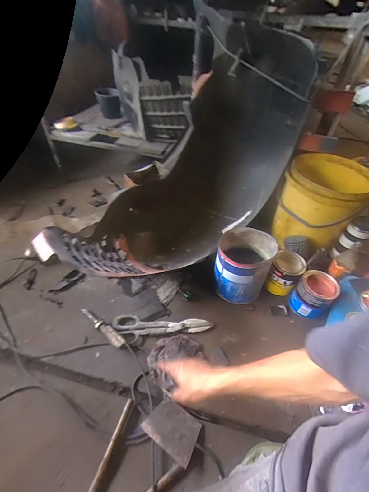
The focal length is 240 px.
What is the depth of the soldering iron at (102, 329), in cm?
69.6
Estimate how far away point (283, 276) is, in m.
0.76
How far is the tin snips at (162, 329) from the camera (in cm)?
69.8
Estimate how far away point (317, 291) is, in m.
0.70
